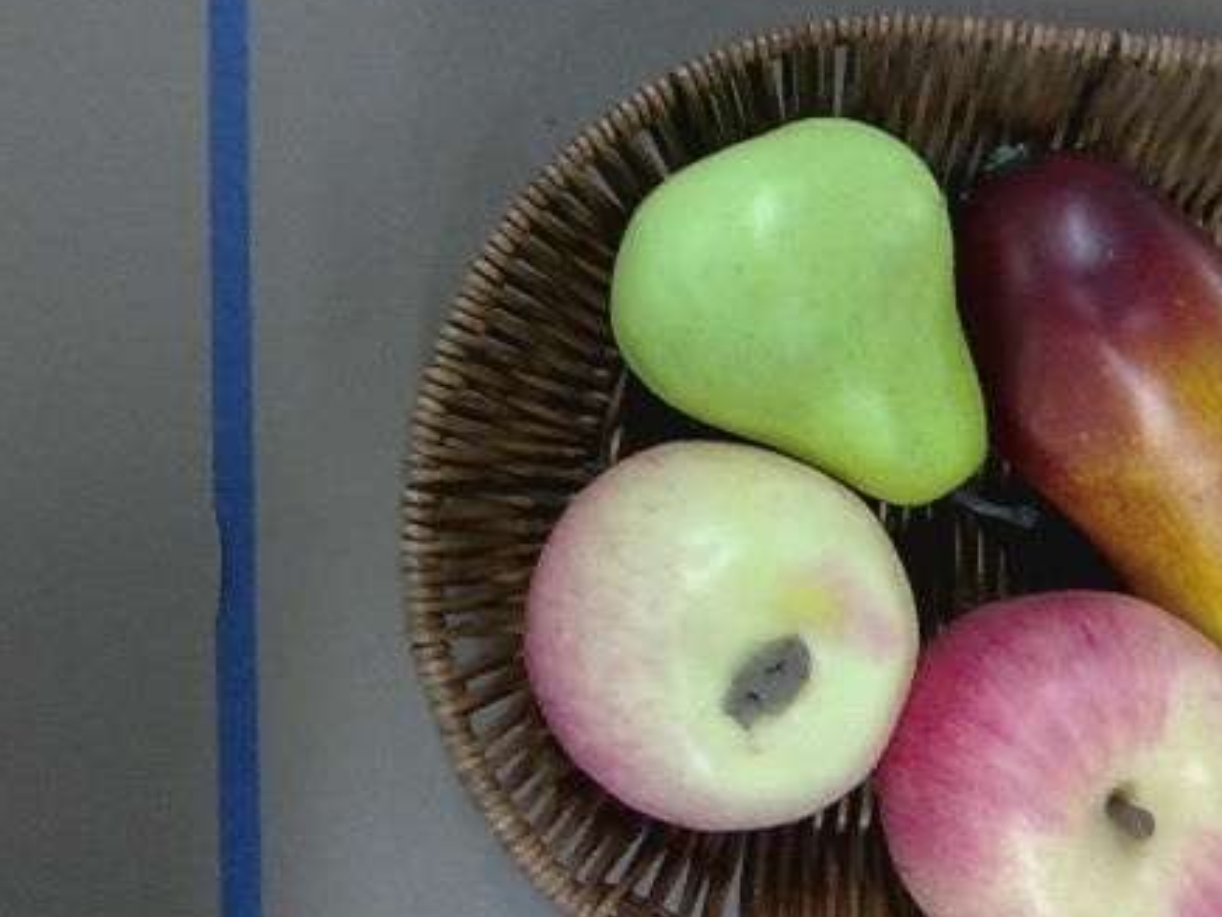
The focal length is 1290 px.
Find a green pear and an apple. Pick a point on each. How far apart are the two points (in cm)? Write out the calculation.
Green pear: pixel (783, 270), depth: about 26.1 cm
Apple: pixel (1083, 780), depth: about 25.3 cm
Offset across the image: about 11.6 cm
Depth offset = 26.1 - 25.3 = 0.8 cm
Total distance = sqrt(offset across the image^2 + depth offset^2) = sqrt(11.6^2 + 0.8^2) = 11.6 cm
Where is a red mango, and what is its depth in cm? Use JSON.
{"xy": [1153, 402], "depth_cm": 27.2}
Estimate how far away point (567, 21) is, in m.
0.337
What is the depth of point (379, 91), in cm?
33.3
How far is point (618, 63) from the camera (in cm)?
33.7
